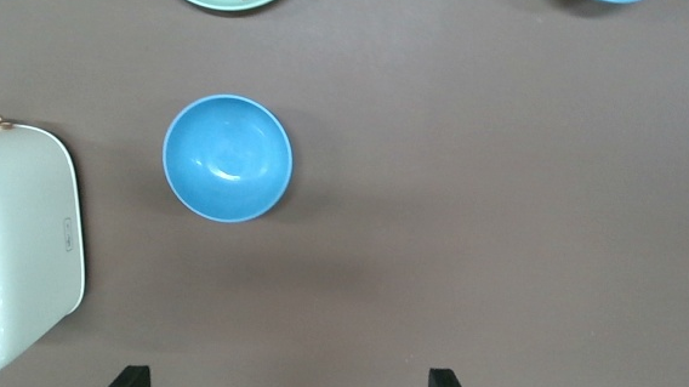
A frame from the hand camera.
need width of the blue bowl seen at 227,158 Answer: About 13.4 cm across.
